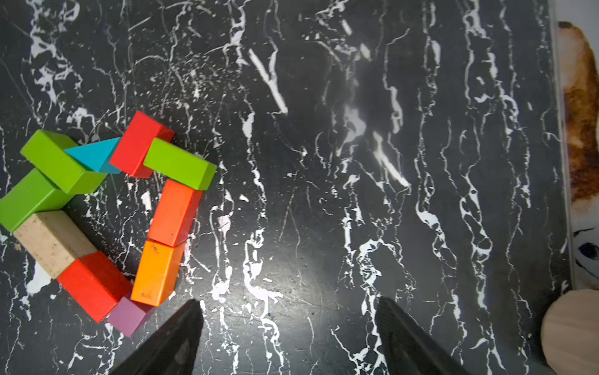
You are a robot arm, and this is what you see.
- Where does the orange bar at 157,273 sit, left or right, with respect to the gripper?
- left
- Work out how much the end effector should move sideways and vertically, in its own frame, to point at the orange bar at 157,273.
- 14.5 centimeters left, 8.0 centimeters down
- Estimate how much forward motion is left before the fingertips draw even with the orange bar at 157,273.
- 9.5 centimeters
